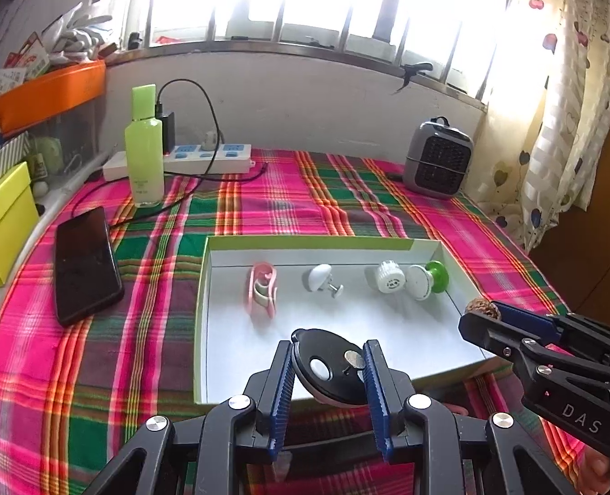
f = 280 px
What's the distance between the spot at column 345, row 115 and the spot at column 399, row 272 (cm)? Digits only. 47.8
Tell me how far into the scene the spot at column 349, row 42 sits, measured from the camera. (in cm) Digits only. 50.0
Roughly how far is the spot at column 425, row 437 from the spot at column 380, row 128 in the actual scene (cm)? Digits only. 67.4
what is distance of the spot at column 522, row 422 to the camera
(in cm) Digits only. 15.1
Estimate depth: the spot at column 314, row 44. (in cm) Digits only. 50.3
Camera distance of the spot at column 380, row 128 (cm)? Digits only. 61.7
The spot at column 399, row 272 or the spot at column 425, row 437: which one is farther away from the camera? spot at column 399, row 272
